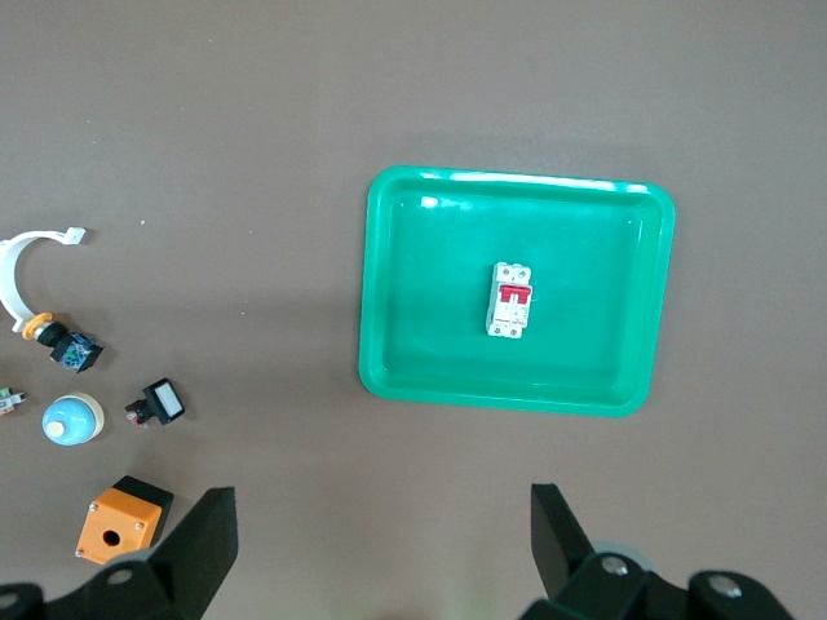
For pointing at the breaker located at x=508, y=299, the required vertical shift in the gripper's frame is up.
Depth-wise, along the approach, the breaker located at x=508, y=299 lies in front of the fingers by 36.0 centimetres.
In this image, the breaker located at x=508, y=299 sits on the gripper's right.
